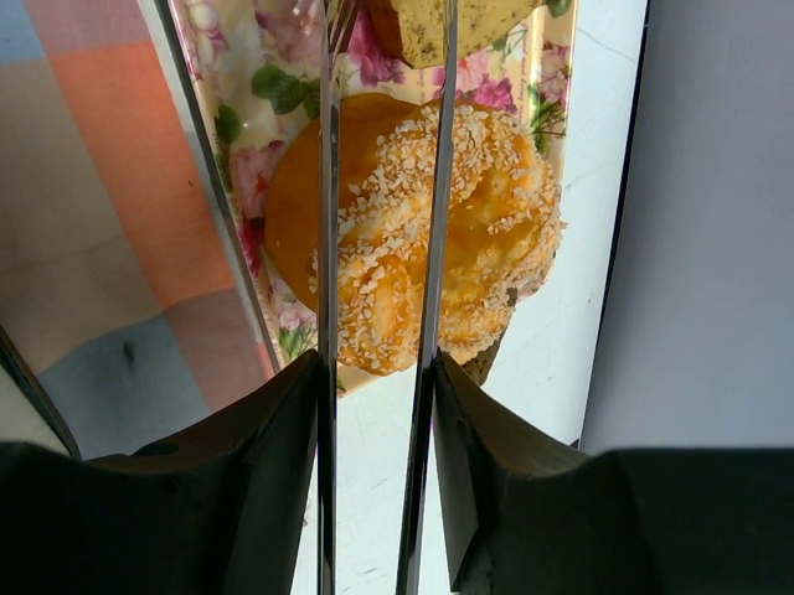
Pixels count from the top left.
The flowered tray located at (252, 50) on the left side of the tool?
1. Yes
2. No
1
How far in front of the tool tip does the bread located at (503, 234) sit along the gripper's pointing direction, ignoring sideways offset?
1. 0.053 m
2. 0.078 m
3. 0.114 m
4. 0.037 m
2
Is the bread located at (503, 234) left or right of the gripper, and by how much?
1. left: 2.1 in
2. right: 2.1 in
2
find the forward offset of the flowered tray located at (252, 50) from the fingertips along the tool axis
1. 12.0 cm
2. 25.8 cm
1
